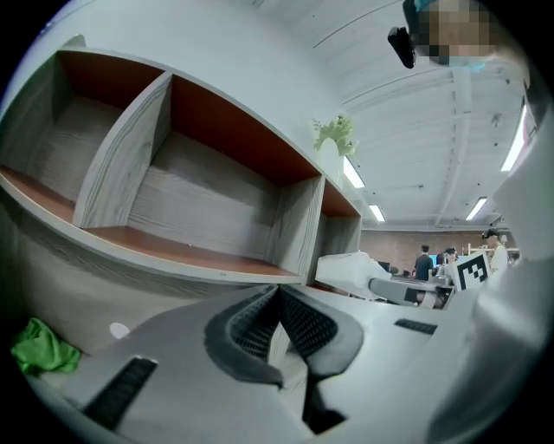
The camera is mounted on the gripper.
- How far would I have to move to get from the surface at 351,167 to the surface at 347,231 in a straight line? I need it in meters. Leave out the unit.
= 1.793
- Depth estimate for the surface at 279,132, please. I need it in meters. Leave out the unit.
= 0.181
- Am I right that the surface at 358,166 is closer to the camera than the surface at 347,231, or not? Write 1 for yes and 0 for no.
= 0
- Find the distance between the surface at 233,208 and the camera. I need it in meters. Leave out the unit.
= 0.276
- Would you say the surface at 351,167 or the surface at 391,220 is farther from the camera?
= surface at 391,220
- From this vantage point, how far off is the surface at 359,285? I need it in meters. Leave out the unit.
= 0.183
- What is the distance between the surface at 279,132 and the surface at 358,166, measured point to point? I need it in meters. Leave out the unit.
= 2.704
